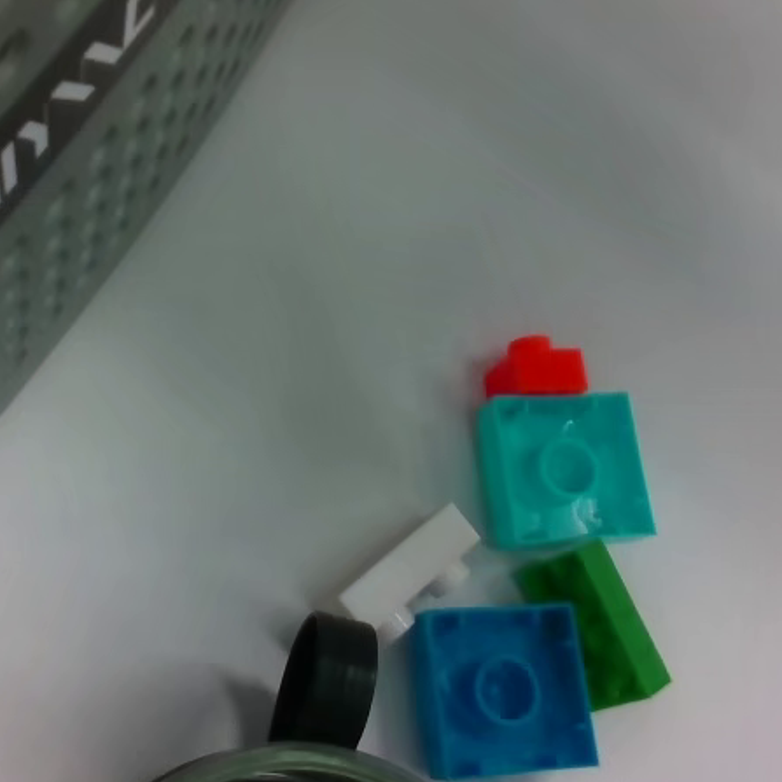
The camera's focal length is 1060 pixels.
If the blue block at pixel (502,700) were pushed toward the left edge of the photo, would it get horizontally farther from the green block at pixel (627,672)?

yes

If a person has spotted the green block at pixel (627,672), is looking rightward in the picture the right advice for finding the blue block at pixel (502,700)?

no

